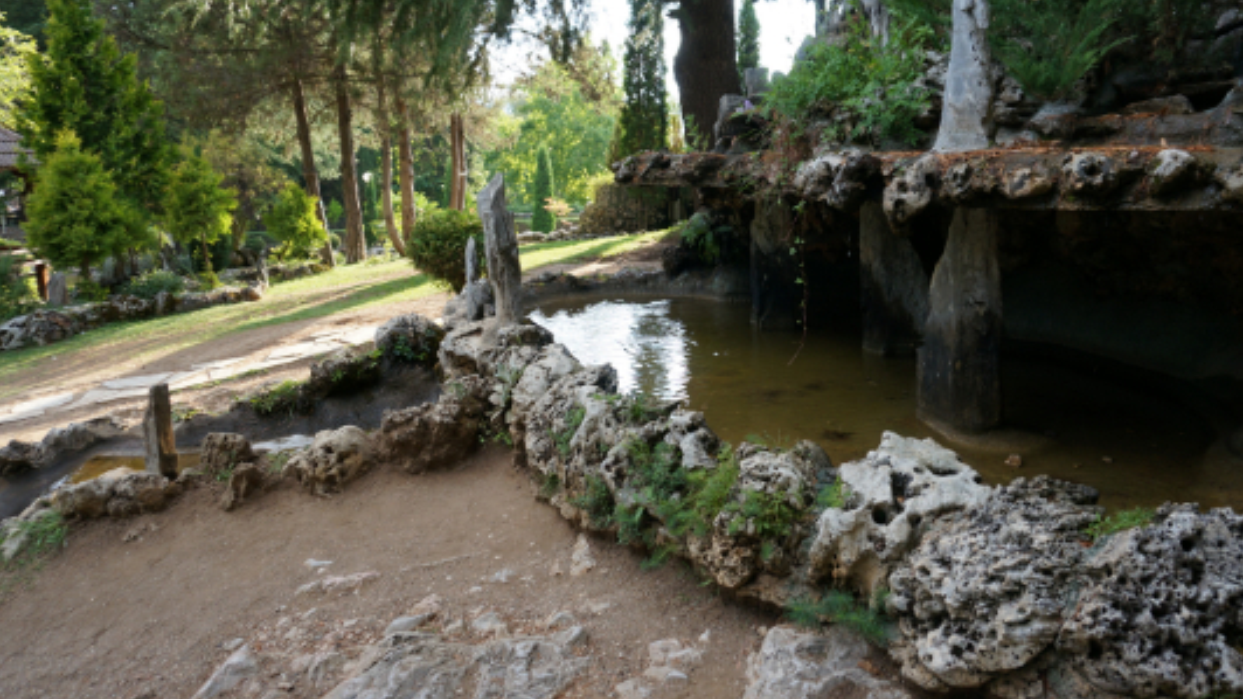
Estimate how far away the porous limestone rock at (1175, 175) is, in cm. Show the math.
Edges: (1148, 172), (1194, 172)
Real size ≈ 23.7 cm
Size in pixels = 1194 - 1148 = 46 px
Focal length ≈ 730 px
Distance = focal length * real size / size in pixels = 730 * 23.7 / 46 = 376.1 cm
